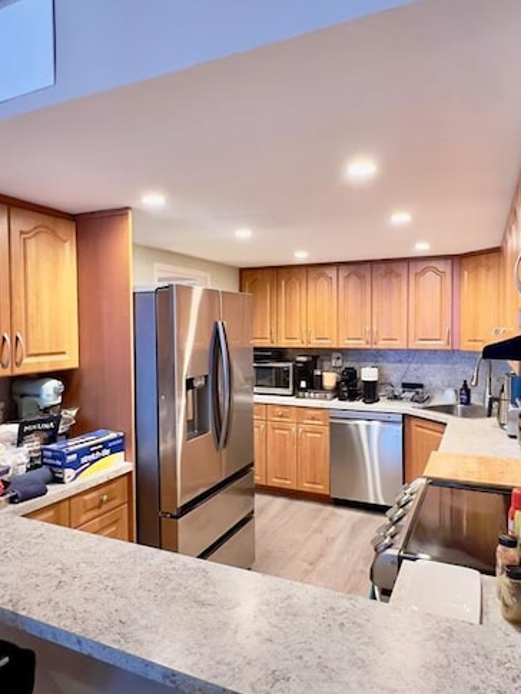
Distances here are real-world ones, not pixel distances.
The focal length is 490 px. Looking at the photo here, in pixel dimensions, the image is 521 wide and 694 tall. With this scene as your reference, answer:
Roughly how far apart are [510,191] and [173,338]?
67.9 inches

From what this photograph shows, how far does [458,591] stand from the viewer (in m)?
1.34

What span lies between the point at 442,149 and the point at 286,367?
3.40 m

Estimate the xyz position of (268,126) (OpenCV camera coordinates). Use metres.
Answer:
(0.02, -0.66, 1.47)

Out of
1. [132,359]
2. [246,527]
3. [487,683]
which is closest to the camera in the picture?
[487,683]

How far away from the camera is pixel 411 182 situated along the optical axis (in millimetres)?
2075

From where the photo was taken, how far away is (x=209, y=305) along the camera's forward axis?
288cm

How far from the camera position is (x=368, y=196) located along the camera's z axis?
230cm

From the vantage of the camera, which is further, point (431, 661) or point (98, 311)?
point (98, 311)

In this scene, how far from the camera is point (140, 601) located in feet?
3.50

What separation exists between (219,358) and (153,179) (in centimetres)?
126

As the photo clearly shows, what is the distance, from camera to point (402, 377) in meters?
4.90

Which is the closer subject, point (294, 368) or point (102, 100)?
point (102, 100)

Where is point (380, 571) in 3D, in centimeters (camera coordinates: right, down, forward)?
(37, 70, 155)

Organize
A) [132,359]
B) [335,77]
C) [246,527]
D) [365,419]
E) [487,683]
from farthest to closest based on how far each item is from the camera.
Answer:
[365,419] → [246,527] → [132,359] → [335,77] → [487,683]

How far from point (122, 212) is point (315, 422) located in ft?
9.11

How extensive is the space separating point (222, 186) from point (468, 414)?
320cm

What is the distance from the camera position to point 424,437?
4.09m

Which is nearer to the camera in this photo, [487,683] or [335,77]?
[487,683]

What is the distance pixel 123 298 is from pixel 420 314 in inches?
114

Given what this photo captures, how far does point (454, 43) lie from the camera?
1048mm

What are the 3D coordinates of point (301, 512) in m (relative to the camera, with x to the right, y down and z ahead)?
(0.35, 1.45, 4.35)

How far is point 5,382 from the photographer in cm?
257
